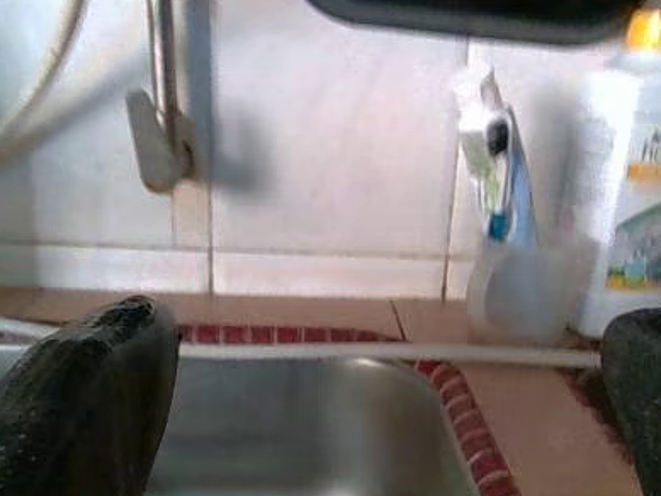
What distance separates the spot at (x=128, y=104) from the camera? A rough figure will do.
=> 44 cm
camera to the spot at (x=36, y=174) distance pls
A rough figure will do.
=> 52 cm
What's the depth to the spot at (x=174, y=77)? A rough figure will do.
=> 48 cm
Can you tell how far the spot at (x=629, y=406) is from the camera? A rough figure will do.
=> 9 cm
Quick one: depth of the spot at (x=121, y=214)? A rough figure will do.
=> 53 cm
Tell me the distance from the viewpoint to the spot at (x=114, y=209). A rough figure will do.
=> 53 cm
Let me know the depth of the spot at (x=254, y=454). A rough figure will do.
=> 49 cm
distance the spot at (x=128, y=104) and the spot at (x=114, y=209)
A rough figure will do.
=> 11 cm
